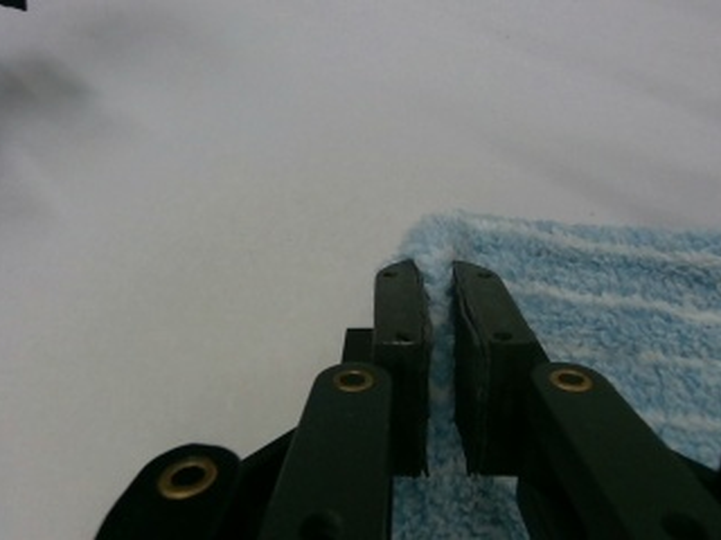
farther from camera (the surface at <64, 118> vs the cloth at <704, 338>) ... The surface at <64, 118>
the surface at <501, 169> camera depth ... 18.9 centimeters
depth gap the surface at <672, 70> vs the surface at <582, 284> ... 4.5 centimeters
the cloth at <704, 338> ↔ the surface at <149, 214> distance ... 21.0 centimeters
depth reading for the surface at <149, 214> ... 21.8 centimeters
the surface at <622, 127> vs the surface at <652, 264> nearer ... The surface at <652, 264>
